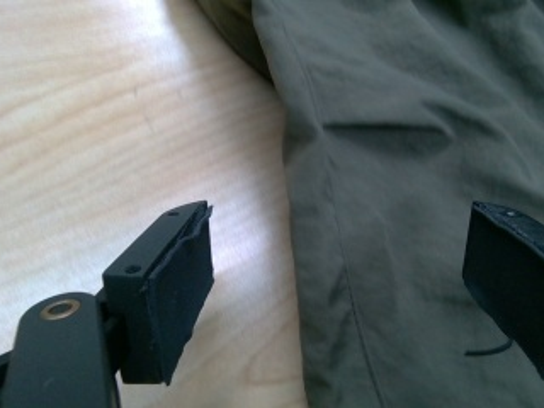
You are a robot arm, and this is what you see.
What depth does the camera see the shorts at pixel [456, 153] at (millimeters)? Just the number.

160

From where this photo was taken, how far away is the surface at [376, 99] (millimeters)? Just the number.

159

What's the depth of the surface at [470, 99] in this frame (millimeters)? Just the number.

173

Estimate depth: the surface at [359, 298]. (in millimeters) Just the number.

114

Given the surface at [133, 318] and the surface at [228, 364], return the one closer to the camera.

surface at [133, 318]

